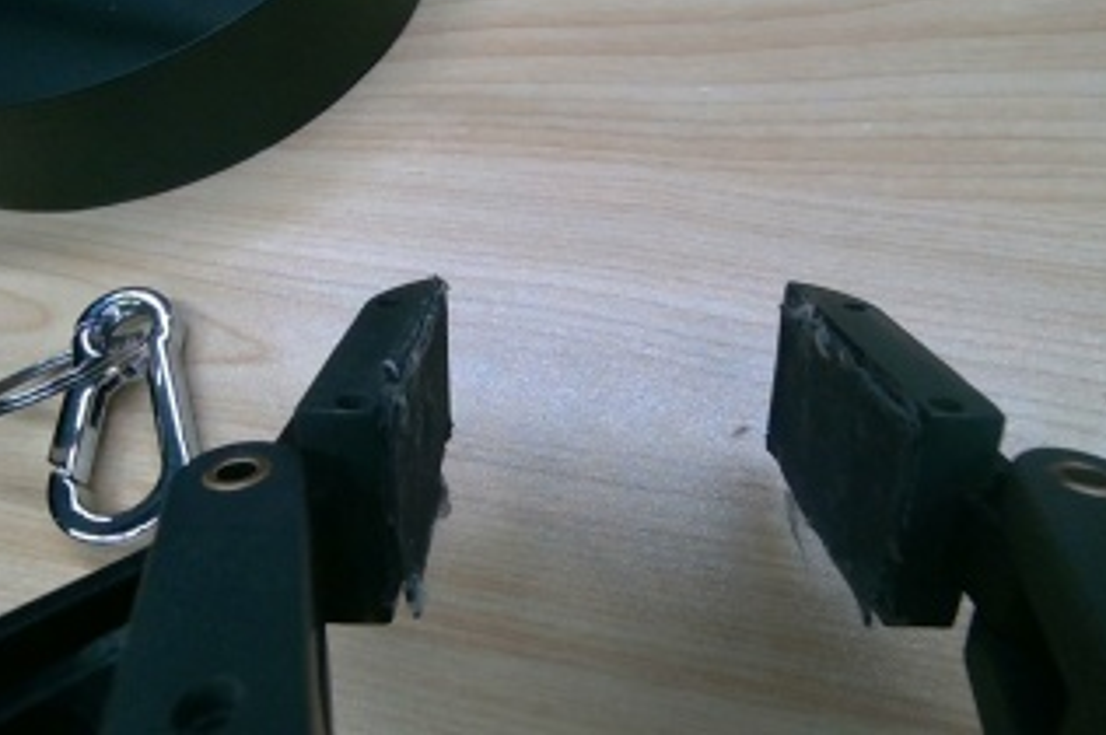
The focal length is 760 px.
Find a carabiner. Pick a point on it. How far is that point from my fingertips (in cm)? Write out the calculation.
Where the fingertips would meet: at (612, 359), depth ≈ 11.2 cm
Carabiner: at (127, 327), depth ≈ 14.4 cm
Ahead = object depth - fingertip depth = 14.4 - 11.2 = 3.2 cm
Right of the fingertips ≈ -9.0 cm
Down from the fingertips ≈ -0.4 cm
Straight-line distance = sqrt(ahead^2 + right^2 + down^2) = sqrt(3.2^2 + (-9.0)^2 + (-0.4)^2) = 9.6 cm
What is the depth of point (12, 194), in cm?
16.0
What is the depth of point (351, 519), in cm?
7.2
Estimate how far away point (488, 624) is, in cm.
11.2
